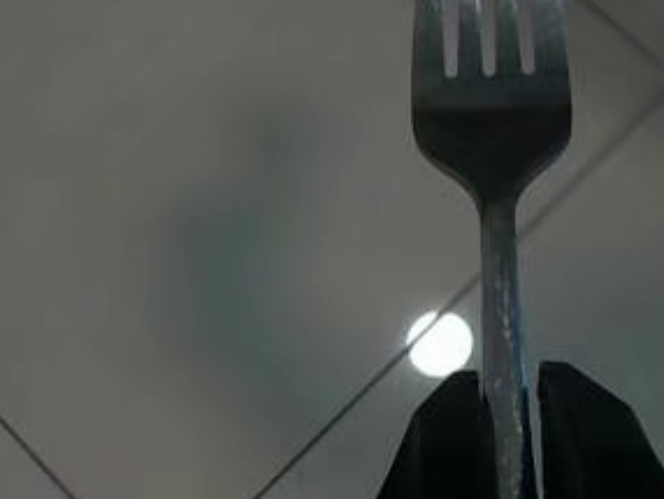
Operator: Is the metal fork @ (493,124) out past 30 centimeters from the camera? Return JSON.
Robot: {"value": false}
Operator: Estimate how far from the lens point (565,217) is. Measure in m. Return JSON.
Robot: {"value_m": 0.759}
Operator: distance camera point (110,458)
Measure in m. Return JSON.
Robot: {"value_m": 0.718}
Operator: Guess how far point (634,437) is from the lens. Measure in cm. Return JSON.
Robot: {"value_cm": 8.7}
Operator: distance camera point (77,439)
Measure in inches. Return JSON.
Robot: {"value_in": 28.5}
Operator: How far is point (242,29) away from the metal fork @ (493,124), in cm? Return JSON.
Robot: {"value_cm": 74.4}
